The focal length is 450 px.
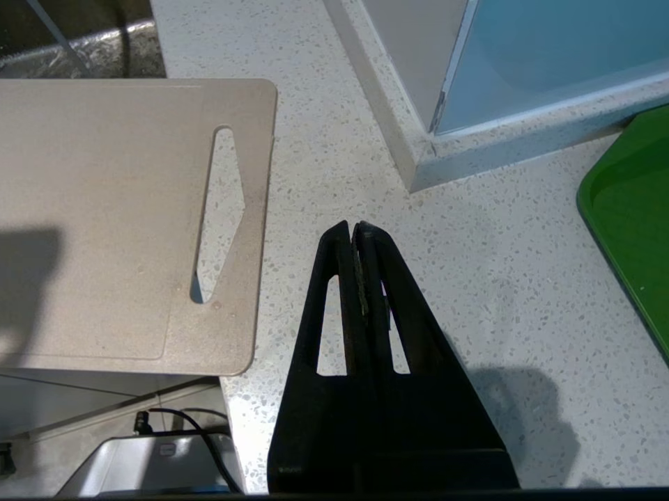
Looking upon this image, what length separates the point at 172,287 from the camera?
347 mm

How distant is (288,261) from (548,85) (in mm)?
230

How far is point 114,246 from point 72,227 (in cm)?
4.2

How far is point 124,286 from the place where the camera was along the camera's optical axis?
0.346m

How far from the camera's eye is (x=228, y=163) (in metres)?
0.387

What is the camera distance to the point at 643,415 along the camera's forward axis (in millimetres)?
317

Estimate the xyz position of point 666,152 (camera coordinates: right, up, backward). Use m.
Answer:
(0.274, 0.081, -0.380)

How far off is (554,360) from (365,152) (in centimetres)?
22.0

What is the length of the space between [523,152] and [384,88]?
0.414 ft

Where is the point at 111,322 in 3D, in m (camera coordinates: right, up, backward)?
(-0.172, -0.055, -0.336)

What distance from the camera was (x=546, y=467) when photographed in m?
0.302

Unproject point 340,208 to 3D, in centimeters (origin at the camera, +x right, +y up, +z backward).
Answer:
(0.4, 3.5, -37.3)

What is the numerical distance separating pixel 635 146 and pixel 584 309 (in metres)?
0.141

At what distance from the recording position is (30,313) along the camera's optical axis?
338 mm

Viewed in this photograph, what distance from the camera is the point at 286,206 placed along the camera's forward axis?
373 millimetres

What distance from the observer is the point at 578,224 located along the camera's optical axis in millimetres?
371

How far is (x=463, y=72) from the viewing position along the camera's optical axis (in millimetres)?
280

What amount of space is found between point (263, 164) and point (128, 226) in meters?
0.125
